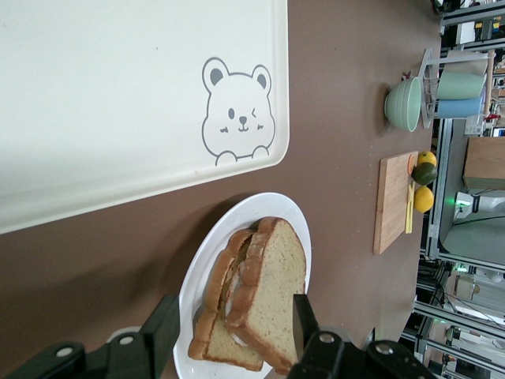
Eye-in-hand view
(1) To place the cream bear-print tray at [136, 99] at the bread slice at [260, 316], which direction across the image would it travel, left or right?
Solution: right
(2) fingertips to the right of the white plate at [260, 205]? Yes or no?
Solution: no
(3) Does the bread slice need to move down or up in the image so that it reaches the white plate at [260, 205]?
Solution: up
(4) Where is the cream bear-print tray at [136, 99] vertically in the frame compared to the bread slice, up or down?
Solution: up
